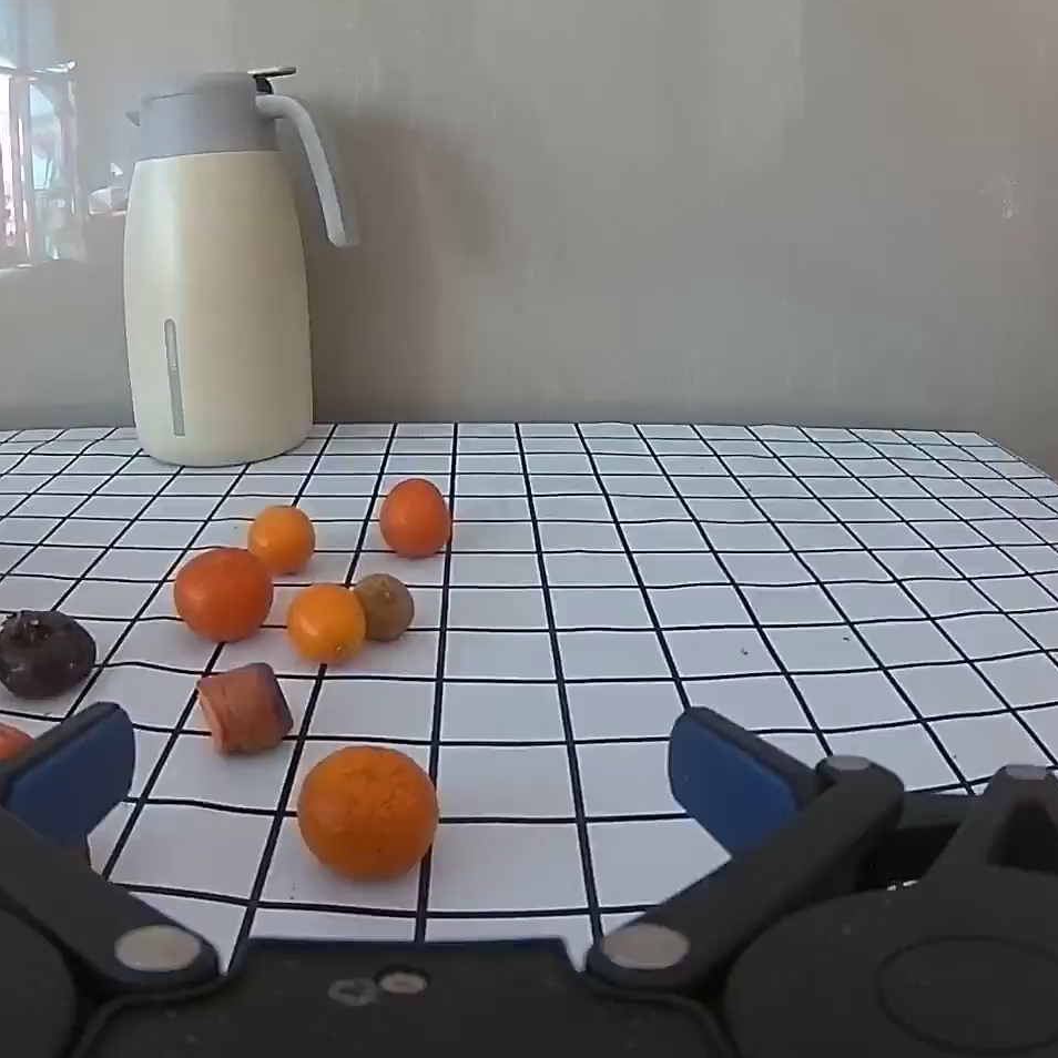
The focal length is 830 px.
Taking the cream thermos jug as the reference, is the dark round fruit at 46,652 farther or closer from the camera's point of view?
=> closer
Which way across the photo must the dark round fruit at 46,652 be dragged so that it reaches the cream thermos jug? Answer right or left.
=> right
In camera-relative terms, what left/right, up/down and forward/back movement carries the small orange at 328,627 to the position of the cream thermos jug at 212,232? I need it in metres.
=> left 0.095, up 0.224 and forward 0.186
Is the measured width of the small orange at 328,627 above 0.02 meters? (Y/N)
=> Y
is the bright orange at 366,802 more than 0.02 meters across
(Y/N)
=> Y
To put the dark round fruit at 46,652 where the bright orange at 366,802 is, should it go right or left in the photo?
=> right
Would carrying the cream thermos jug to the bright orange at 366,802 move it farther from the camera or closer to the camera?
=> closer
